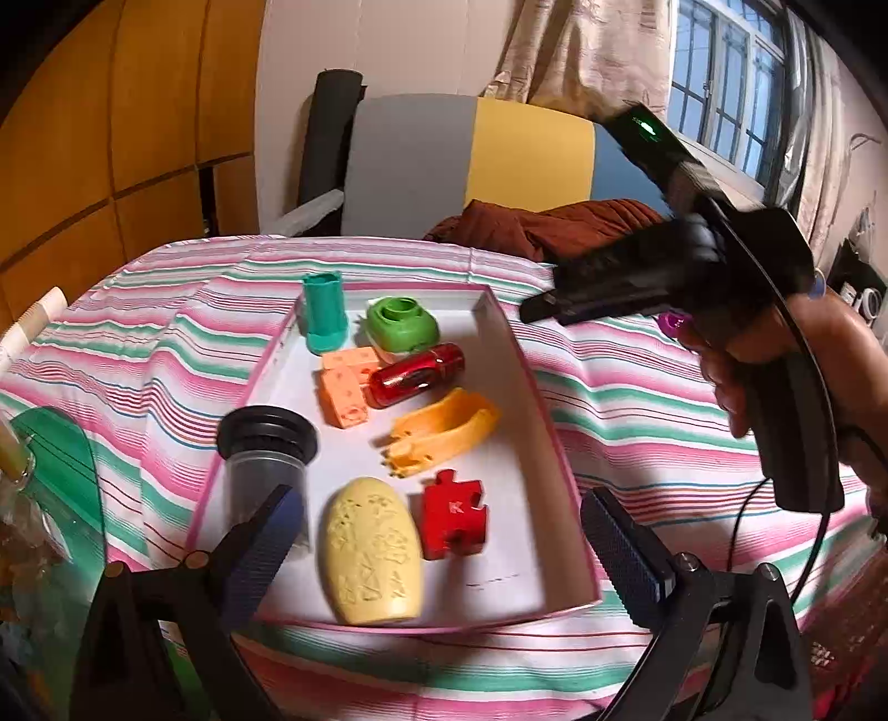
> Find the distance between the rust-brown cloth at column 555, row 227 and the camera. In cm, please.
52.6 centimeters
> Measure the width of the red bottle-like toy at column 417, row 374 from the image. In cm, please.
2.6 centimeters
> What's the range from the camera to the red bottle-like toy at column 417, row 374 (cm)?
23.1 centimeters
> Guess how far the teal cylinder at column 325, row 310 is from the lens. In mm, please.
273 millimeters
